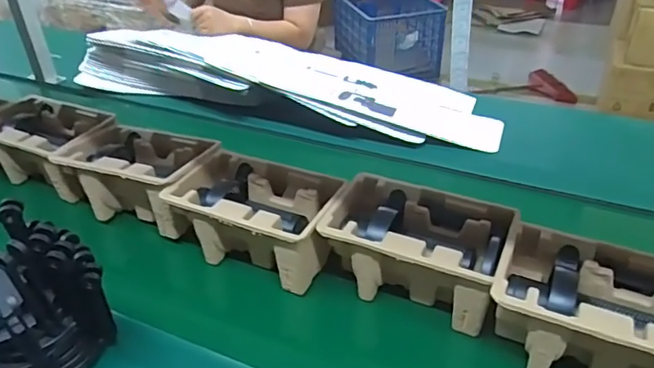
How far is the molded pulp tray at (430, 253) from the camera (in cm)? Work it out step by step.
Endpoints: (323, 215), (500, 274)
True span ~ 24.3 cm
Apparent span = sqrt((500 - 323)**2 + (274 - 215)**2) = 187 px
Focal length ~ 530 px
Depth = focal length * true span / apparent span = 530 * 24.3 / 187 = 68.9 cm
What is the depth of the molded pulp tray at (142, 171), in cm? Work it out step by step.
Endpoints: (51, 158), (219, 143)
True span ~ 27.1 cm
Apparent span = sqrt((219 - 51)**2 + (158 - 143)**2) = 169 px
Depth = focal length * true span / apparent span = 530 * 27.1 / 169 = 85.0 cm
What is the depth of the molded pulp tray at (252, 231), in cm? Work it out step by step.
Endpoints: (163, 199), (326, 240)
True span ~ 23.9 cm
Apparent span = sqrt((326 - 163)**2 + (240 - 199)**2) = 168 px
Depth = focal length * true span / apparent span = 530 * 23.9 / 168 = 75.4 cm
